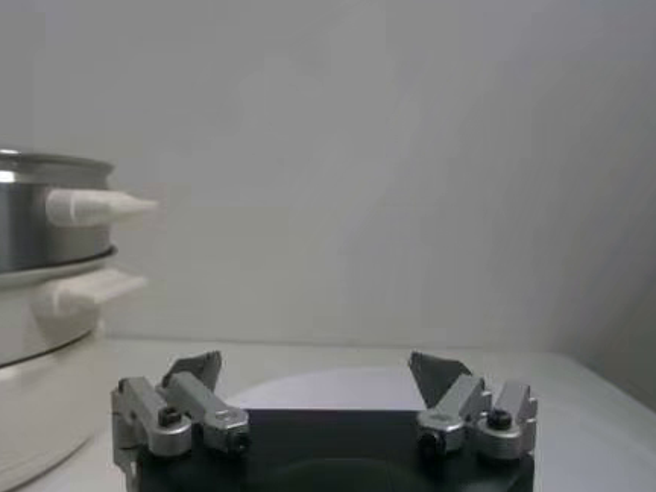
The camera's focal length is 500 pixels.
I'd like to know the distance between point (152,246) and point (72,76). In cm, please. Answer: 24.6 centimeters.
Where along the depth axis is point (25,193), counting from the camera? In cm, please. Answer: 28.7 centimeters.
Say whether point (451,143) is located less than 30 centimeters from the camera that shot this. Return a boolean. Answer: False
